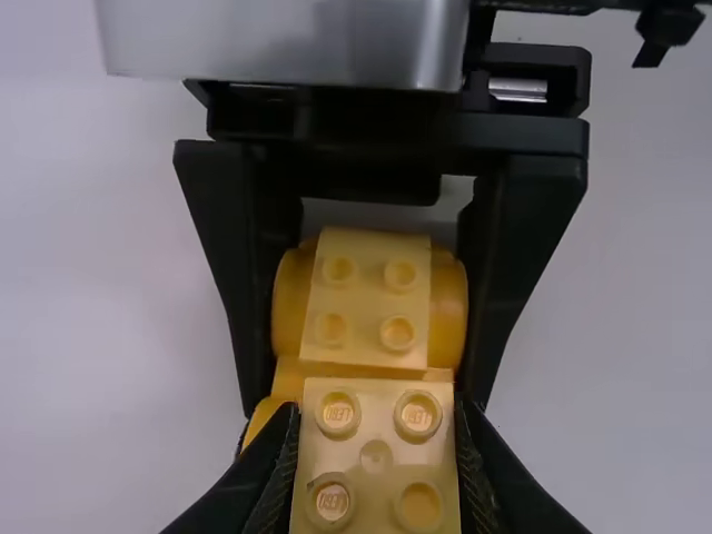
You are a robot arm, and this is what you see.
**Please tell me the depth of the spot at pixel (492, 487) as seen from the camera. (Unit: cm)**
6.0

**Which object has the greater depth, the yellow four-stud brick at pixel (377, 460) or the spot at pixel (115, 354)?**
spot at pixel (115, 354)

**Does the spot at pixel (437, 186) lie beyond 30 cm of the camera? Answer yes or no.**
no

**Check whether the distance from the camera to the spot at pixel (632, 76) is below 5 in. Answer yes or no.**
no

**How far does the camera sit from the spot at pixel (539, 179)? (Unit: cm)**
9.8

